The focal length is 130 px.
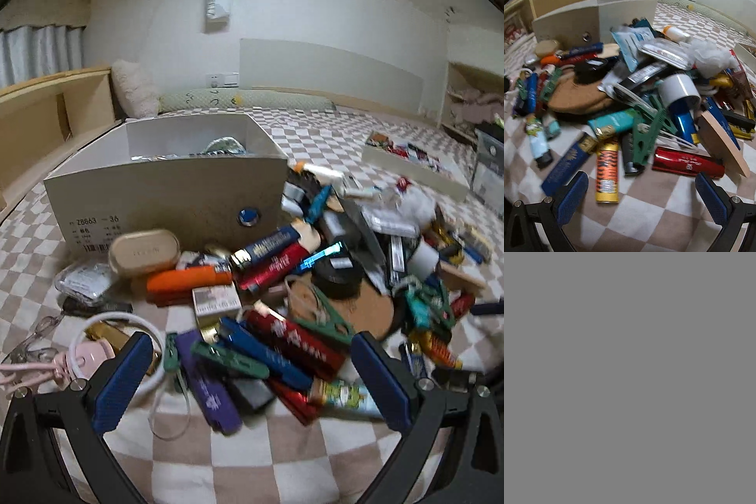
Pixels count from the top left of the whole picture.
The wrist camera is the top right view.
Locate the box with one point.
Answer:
[591,21]

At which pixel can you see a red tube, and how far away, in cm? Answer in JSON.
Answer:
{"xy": [688, 162], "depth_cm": 11.0}

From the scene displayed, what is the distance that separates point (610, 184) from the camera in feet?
0.331

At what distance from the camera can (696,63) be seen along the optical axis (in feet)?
0.400

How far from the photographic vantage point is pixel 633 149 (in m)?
0.107

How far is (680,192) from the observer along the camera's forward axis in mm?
103

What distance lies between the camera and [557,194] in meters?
0.069

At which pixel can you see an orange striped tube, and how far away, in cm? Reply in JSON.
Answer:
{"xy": [607, 171], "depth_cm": 10.7}

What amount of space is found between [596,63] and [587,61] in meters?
0.018

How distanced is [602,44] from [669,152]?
0.204 metres

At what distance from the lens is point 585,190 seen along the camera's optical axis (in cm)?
10.0

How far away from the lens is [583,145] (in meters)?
0.121

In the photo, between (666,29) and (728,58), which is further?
(666,29)

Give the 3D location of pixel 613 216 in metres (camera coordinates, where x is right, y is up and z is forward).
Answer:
(-0.017, -0.080, 0.093)

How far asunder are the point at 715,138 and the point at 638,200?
10.2 cm

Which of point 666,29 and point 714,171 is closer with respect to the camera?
point 714,171

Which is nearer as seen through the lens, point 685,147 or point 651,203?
point 651,203

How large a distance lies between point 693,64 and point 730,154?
111mm

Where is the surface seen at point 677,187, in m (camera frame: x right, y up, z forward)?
(0.045, -0.059, 0.106)

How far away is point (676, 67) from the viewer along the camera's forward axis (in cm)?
13.8
